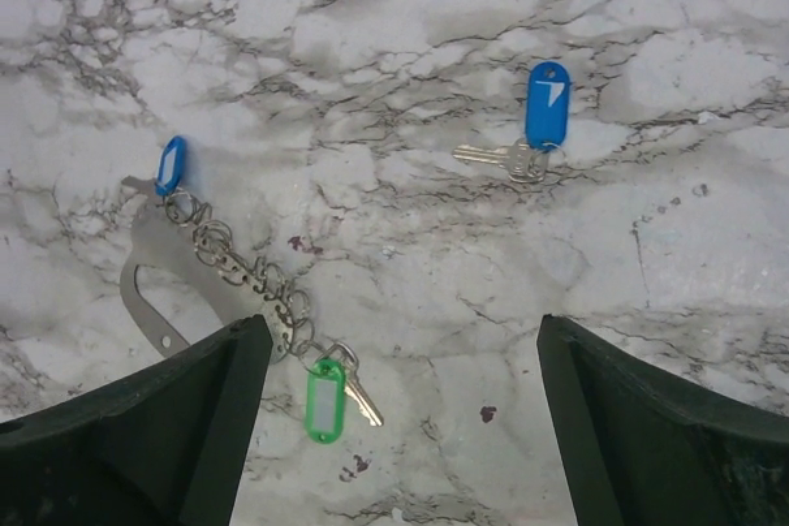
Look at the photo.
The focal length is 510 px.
Question: After rotating the image 180 degrees, does the blue key at <548, 90> appear to the left of the green-tagged key at <326, 380>?
Answer: yes

Question: To spot the blue key at <548, 90> near the beginning of an edge-to-edge sweep of the photo, should the sweep begin at the left or right edge?
Answer: right

Question: If y grows downward from the top of the photo, does the blue key at <548, 90> have a bigger y than the green-tagged key at <326, 380>?
Answer: no

